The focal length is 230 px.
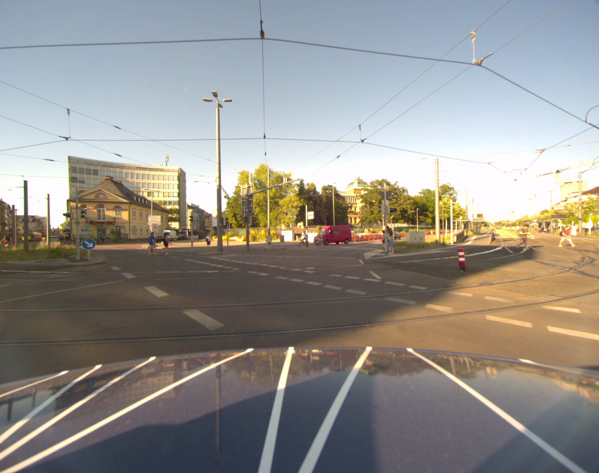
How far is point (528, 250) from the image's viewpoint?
1726cm

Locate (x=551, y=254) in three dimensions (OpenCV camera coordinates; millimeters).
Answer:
(15331, 1099, 14682)

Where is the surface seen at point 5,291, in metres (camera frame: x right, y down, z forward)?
(-9.27, 1.71, 6.94)

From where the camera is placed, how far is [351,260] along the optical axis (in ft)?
43.1

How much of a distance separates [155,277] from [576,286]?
45.1ft

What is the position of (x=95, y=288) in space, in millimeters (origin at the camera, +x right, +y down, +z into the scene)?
(-6607, 1684, 7216)

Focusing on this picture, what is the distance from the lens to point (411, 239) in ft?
63.7

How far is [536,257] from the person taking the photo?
1347cm

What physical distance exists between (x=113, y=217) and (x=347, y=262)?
56.1 m

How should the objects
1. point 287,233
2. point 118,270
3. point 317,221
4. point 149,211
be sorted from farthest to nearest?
1. point 317,221
2. point 149,211
3. point 287,233
4. point 118,270

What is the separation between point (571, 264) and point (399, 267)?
7.76 m

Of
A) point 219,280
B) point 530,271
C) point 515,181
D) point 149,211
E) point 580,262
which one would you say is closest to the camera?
point 219,280

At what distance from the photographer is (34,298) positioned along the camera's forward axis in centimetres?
614

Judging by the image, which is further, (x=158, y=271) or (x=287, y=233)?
(x=287, y=233)

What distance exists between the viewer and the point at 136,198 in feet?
182

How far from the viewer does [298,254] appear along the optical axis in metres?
17.5

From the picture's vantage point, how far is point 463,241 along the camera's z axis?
26.9m

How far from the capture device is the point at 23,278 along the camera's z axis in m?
8.99

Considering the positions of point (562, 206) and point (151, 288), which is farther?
point (562, 206)

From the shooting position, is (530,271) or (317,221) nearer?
(530,271)

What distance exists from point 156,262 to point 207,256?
390 cm

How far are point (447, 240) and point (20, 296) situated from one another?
31.1m

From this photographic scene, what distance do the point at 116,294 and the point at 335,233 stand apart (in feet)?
84.6
